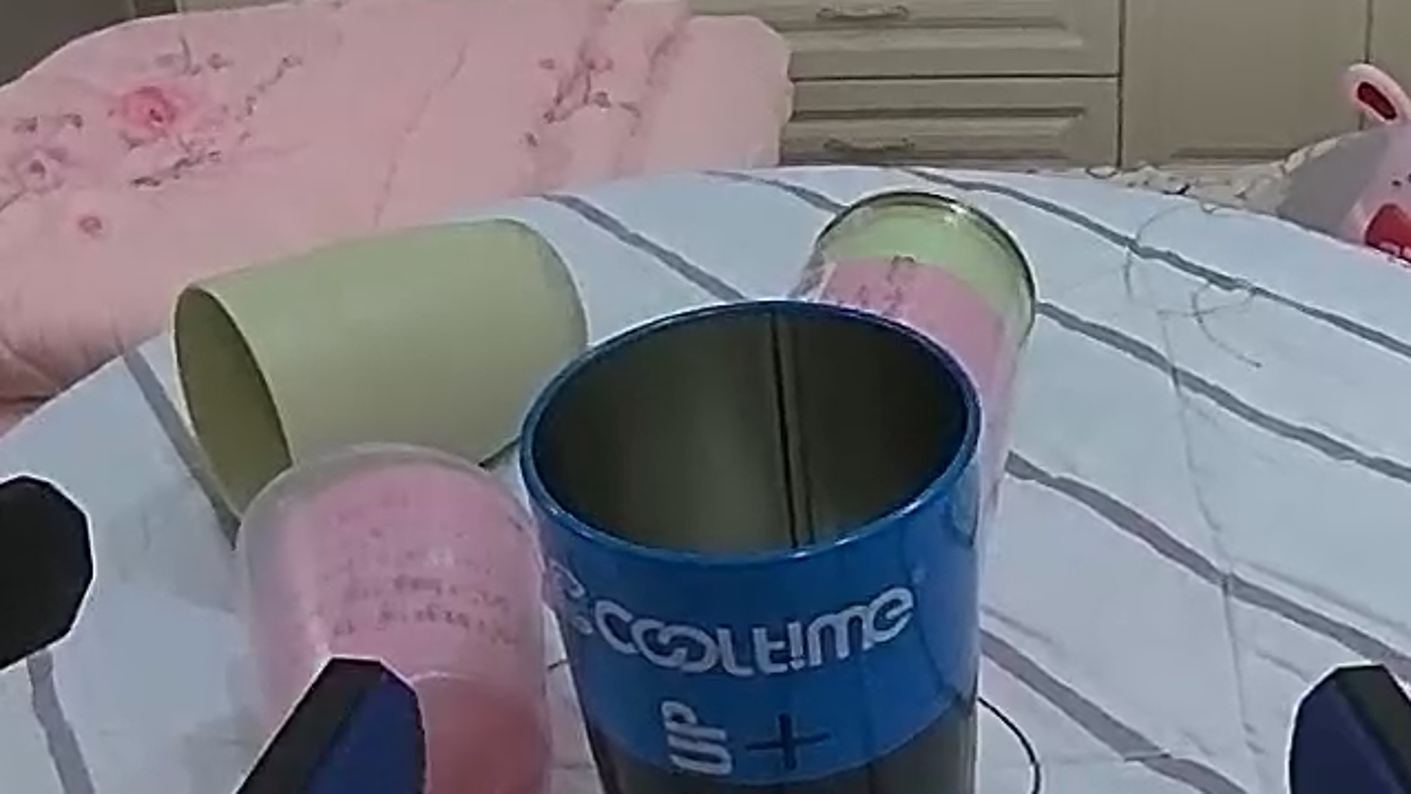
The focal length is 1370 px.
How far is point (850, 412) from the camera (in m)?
0.217
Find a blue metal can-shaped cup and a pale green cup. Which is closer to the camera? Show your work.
Blue metal can-shaped cup: pixel (768, 657), depth ≈ 17.3 cm
Pale green cup: pixel (370, 343), depth ≈ 33.4 cm
Compare the depths: 17.3 < 33.4
Closer: blue metal can-shaped cup
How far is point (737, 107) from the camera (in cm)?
143.2
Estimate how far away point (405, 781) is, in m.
0.110
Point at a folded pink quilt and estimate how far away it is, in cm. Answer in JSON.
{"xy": [259, 166], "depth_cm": 108.0}
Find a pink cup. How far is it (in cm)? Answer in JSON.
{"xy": [403, 609], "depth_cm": 24.1}
